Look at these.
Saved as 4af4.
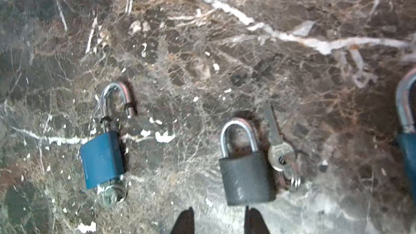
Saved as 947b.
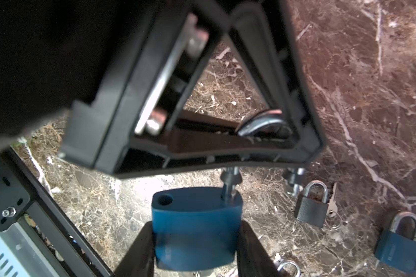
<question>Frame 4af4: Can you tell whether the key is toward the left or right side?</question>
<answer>right</answer>
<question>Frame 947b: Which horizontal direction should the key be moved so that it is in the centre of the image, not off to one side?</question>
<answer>left</answer>
